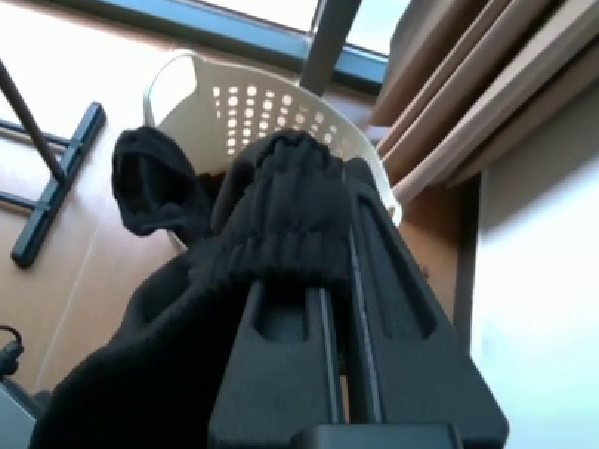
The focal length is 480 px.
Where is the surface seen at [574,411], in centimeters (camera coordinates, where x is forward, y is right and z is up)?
(69.8, 39.7, -27.0)

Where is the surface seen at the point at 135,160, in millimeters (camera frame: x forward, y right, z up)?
(689, -241, 94)

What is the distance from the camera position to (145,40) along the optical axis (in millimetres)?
1279

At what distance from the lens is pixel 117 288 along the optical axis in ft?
3.112

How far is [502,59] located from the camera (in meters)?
0.769

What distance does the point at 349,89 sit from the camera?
4.651 feet

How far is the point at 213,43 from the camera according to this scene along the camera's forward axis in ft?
4.464

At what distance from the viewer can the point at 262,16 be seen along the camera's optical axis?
1.416m

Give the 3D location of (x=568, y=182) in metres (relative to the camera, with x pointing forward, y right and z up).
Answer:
(0.821, 0.460, 0.072)

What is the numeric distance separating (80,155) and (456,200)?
0.869 m

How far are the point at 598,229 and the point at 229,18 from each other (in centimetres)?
110.5

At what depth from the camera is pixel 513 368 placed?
853 mm

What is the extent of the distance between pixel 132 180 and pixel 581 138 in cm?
74.2

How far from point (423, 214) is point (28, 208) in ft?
2.849

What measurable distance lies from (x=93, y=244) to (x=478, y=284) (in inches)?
31.77

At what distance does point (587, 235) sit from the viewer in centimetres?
75.2

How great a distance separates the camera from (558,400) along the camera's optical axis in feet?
2.405

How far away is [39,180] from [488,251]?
0.962m
